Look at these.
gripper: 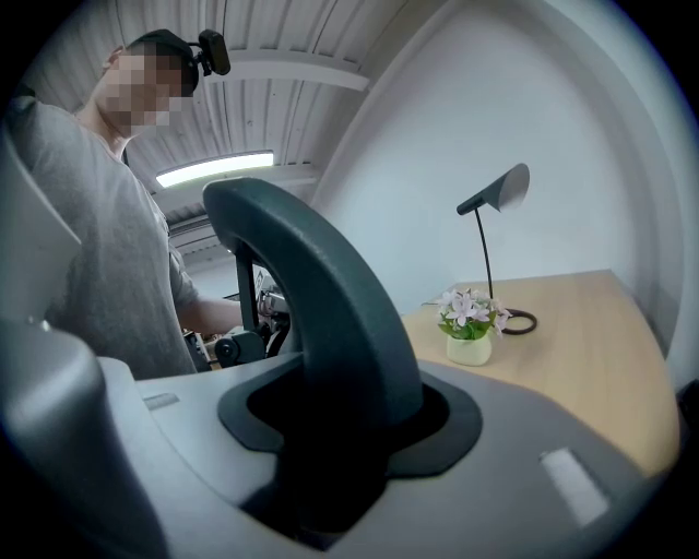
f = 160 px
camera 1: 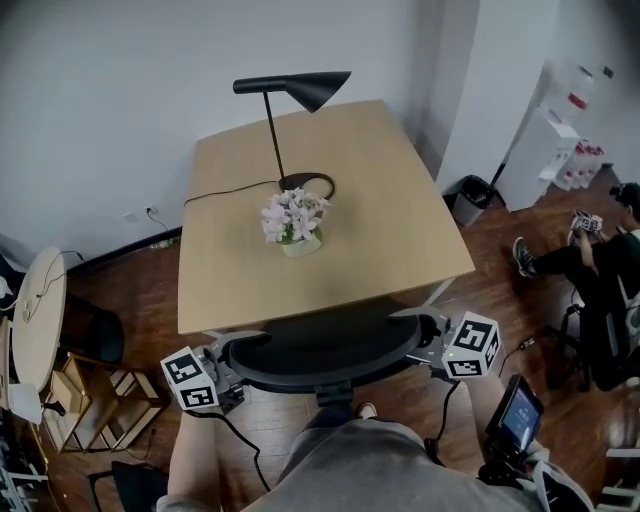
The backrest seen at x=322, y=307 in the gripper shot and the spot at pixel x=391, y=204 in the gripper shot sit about 1.62 m from each other.
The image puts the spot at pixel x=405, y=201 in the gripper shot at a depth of 1.33 m.
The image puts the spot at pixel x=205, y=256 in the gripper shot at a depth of 3.69 m.
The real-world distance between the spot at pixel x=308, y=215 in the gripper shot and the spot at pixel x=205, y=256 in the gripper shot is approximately 5.39 m.
